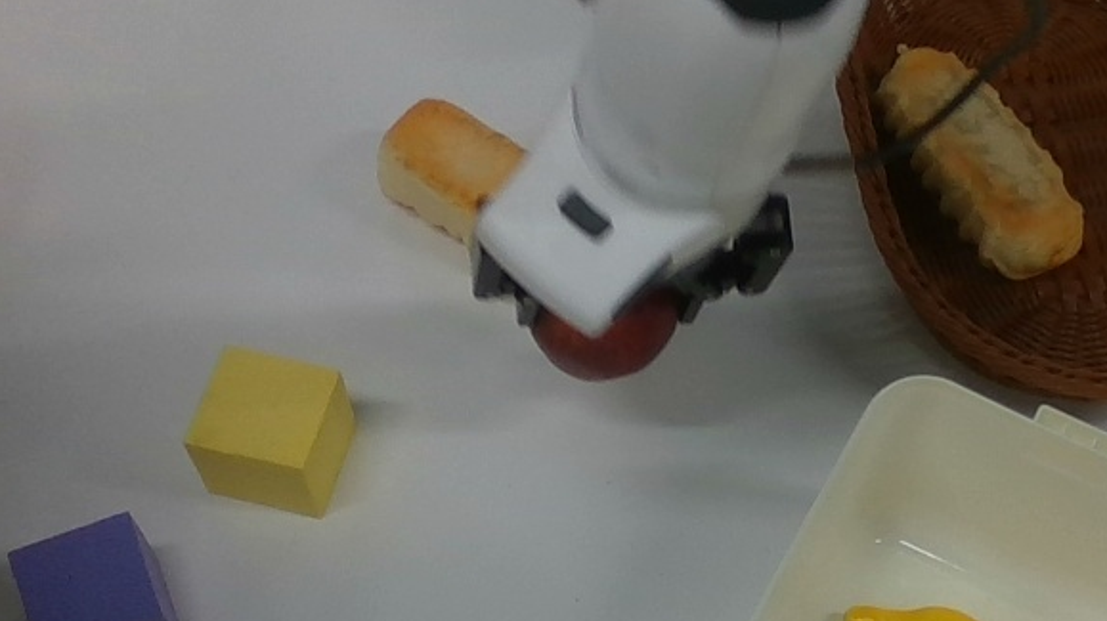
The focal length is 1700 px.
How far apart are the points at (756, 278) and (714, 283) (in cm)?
2.1
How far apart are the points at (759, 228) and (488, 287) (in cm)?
12.7
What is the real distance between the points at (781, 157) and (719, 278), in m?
0.19
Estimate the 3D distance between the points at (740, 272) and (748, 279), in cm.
1.2
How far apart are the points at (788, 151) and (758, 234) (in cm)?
13.6
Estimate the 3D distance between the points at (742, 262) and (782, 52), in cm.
28.4
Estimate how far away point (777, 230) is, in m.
0.77
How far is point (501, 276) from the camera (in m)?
0.77
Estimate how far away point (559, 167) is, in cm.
63.9
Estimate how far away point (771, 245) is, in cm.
76.6
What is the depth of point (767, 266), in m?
0.78
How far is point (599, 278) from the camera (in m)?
0.64
